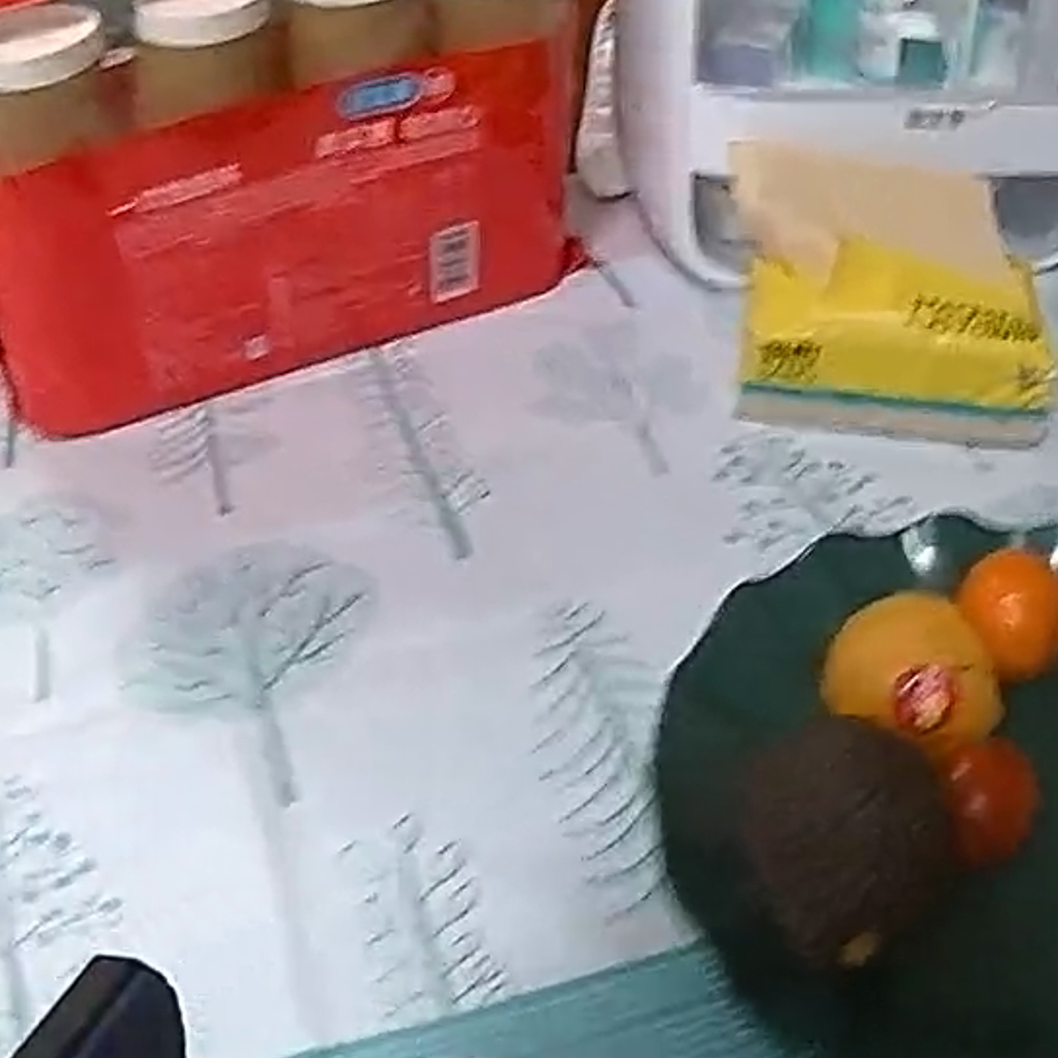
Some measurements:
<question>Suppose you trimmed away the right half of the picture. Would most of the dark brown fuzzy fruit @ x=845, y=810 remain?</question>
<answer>no</answer>
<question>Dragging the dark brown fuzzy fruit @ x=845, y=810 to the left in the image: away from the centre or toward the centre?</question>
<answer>toward the centre</answer>
